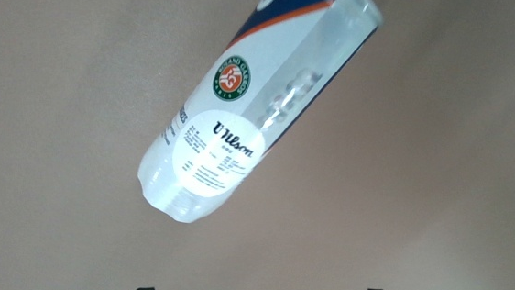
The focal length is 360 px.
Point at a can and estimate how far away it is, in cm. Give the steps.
Pixel: (257, 89)
Opposite edges: (215, 62), (294, 121)
Apparent size = √((294 - 215)² + (121 - 62)²) = 99 px
Physical size ≈ 6.7 cm
Depth = focal length × physical size / apparent size = 360 × 6.7 / 99 = 24.4 cm
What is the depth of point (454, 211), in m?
0.38
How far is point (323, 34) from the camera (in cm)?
22.1
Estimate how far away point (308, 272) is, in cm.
40.1
